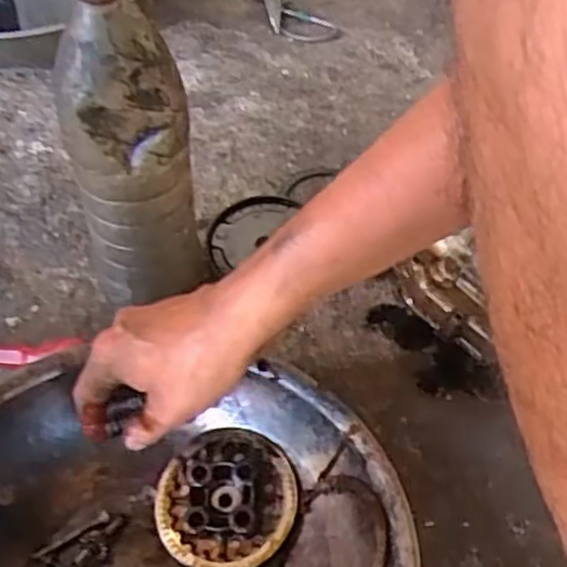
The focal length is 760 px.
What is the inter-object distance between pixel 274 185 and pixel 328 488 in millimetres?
361

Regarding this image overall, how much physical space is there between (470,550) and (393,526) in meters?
0.10

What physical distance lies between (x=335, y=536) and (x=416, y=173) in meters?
0.26

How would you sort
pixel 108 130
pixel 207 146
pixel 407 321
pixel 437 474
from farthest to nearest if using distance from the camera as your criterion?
1. pixel 207 146
2. pixel 407 321
3. pixel 437 474
4. pixel 108 130

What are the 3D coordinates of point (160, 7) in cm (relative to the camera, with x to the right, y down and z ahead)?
(-15.8, -35.7, 99.9)

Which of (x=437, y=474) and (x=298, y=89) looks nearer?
(x=437, y=474)

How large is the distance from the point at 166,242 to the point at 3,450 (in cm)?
19.0

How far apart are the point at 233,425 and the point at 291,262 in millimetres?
195

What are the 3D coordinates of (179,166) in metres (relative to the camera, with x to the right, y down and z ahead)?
(-0.074, -0.083, 0.546)

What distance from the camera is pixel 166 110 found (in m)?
0.50

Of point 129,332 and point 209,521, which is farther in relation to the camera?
point 209,521

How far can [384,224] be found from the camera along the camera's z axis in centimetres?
41.3

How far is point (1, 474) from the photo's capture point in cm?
52.7

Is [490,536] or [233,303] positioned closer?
[233,303]

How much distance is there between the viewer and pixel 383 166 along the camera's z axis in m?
0.41

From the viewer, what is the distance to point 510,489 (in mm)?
561

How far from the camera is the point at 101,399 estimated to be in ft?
1.60

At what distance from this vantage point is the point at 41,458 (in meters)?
0.54

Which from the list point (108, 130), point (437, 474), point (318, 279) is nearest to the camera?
point (318, 279)

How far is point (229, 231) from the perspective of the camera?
0.70 m

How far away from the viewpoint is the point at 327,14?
1011mm

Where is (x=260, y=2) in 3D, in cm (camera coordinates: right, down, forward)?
(-3.0, -37.3, 102.3)

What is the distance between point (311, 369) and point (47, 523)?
0.24 m
